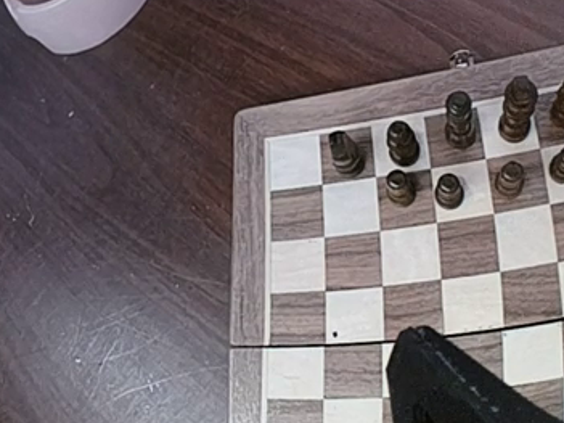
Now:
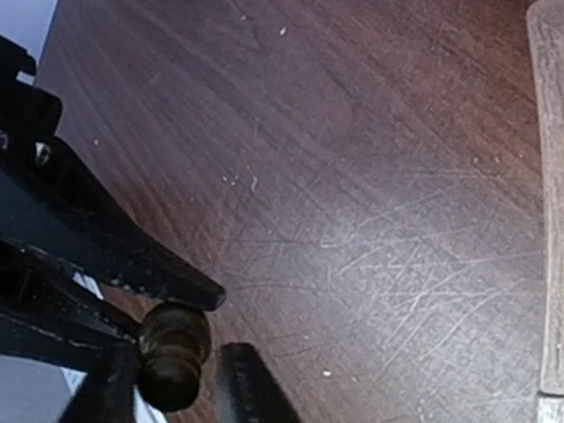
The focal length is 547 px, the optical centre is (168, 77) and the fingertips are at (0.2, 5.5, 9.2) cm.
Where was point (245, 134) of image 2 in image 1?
[29, 183]
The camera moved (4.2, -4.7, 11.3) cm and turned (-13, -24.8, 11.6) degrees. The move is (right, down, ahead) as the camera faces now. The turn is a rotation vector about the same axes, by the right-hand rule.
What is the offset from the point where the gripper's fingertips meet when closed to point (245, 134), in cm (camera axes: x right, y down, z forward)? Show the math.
Same point in image 1: (29, 183)
Lens distortion: too large to triangulate
Depth ≈ 33.5 cm
Right of the camera = (x - centre x) × depth / focal length = (245 - 168) × 33.5 / 547 = 4.7 cm
Down from the camera = (y - centre y) × depth / focal length = (134 - 77) × 33.5 / 547 = 3.5 cm
Offset = (right, down, depth) - fingertips = (4.7, 3.5, 33.5) - (0.2, 5.5, 9.2) = (4.5, -2.0, 24.3) cm
Between the fingers? no
